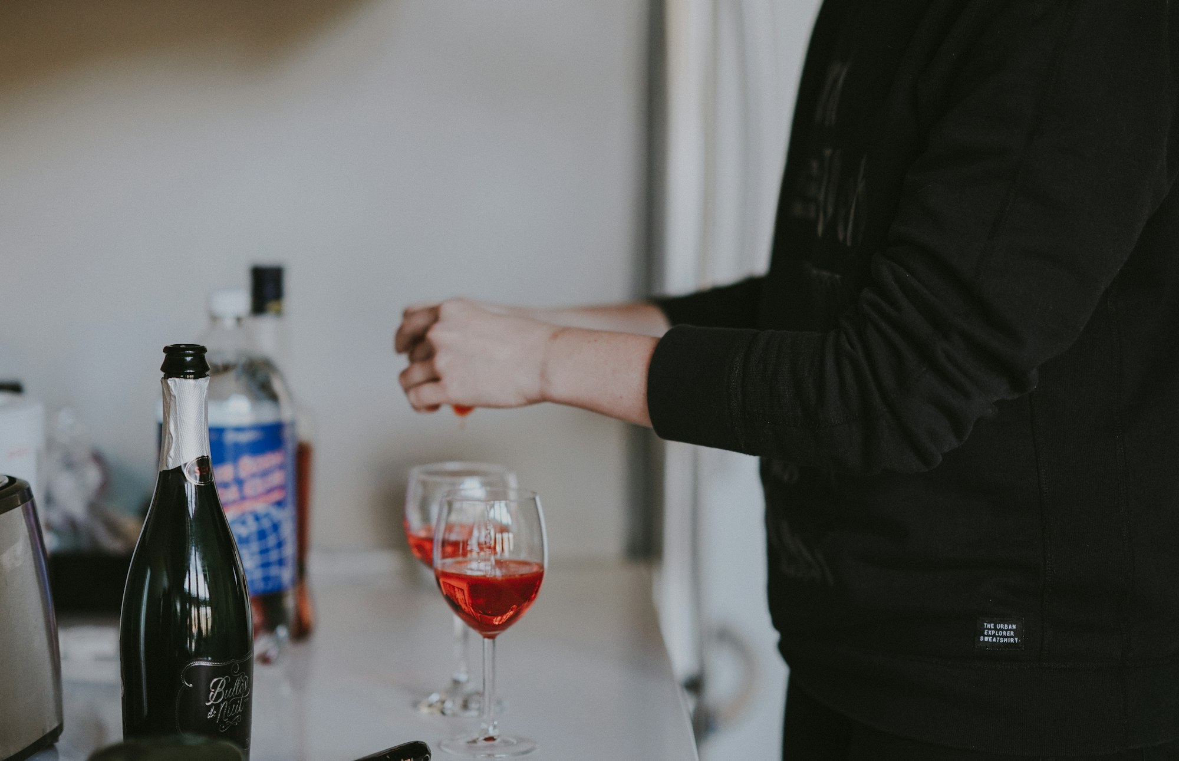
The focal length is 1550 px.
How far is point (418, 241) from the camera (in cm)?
151.2
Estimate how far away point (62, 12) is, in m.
1.446
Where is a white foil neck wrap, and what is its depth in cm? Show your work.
Pixel: (184, 422)
Opposite edges: (177, 467), (188, 378)
Span in the image = √((188 − 177)² + (467 − 378)²) = 90 px
Real span ≈ 5.4 cm
Depth = focal length × real span / span in the image = 1550 × 5.4 / 90 = 93.0 cm
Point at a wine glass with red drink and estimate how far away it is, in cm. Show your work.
Pixel: (423, 552)
Opposite edges: (444, 462), (449, 714)
Span in the image = √((449 − 444)² + (714 − 462)²) = 252 px
Real span ≈ 19.3 cm
Depth = focal length × real span / span in the image = 1550 × 19.3 / 252 = 118.7 cm
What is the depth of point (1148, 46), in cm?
98.3
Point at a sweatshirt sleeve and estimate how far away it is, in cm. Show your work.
Pixel: (715, 305)
Opposite edges: (662, 312), (760, 298)
Span in the image = √((760 − 662)² + (312 − 298)²) = 99 px
Real span ≈ 8.7 cm
Depth = focal length × real span / span in the image = 1550 × 8.7 / 99 = 136.2 cm
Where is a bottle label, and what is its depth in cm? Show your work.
Pixel: (258, 500)
Opposite edges: (245, 425), (273, 592)
Span in the image = √((273 − 245)² + (592 − 425)²) = 169 px
Real span ≈ 13.2 cm
Depth = focal length × real span / span in the image = 1550 × 13.2 / 169 = 121.1 cm
